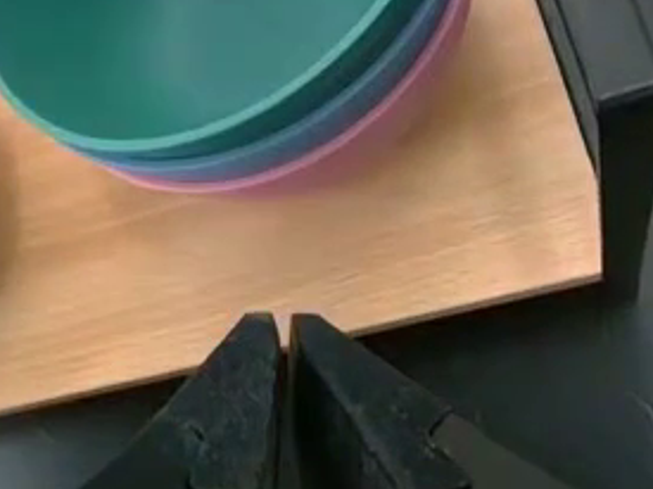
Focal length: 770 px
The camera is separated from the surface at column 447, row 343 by 12in.
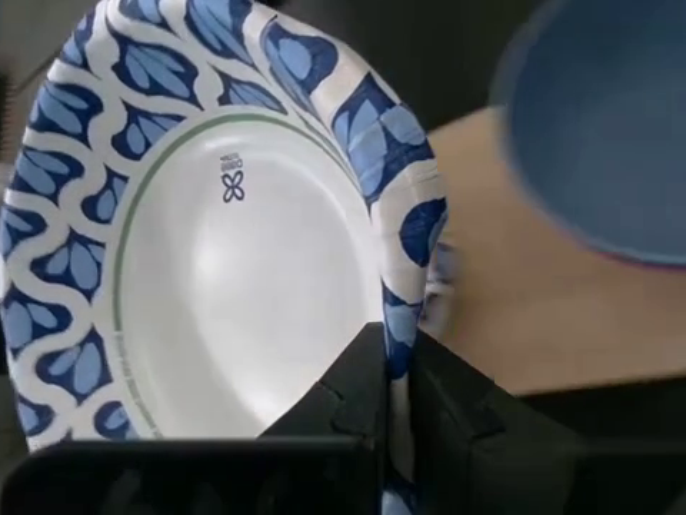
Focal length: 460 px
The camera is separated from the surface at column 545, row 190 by 8in.
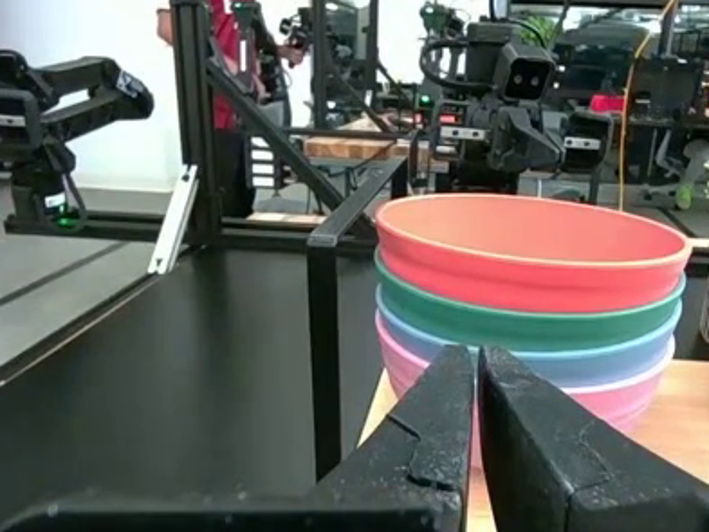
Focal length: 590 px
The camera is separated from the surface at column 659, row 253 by 11in.
